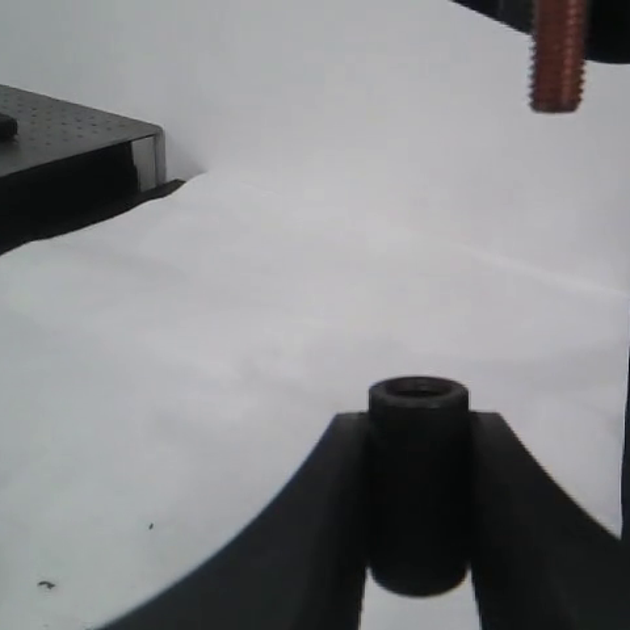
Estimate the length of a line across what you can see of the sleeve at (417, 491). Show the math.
Actual span ≈ 3.5 cm
Endpoints: (416, 596), (420, 377)
Span in pixels = √((420 - 416)² + (596 - 377)²) = 219 px
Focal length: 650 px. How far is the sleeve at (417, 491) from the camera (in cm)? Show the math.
Distance = focal length × actual span / span in pixels = 650 × 3.5 / 219 = 10.4 cm
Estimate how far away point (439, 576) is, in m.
0.11
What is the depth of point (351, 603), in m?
0.09
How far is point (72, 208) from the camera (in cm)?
75.8
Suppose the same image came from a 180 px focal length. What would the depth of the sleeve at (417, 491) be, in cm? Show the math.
Distance = focal length × actual span / span in pixels = 180 × 3.5 / 219 = 2.9 cm
